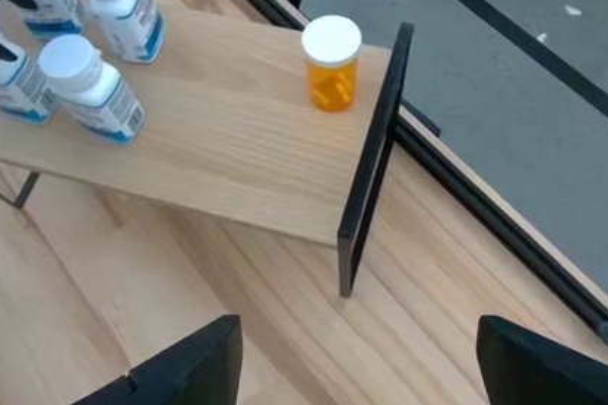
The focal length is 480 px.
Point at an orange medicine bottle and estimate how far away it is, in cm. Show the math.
Location: (332, 41)
Endpoints: (331, 15), (331, 110)
Size in the image = 110 − 15 = 95 px
Actual size ≈ 7.4 cm
Distance from the camera = focal length × actual size ÷ size in the image = 480 × 7.4 ÷ 95 = 37.4 cm
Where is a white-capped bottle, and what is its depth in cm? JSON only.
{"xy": [88, 85], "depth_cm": 34.3}
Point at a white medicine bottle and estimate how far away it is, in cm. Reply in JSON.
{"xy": [124, 9], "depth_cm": 37.8}
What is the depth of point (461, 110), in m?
1.564
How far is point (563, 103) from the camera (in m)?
1.565
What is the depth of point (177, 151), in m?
0.402
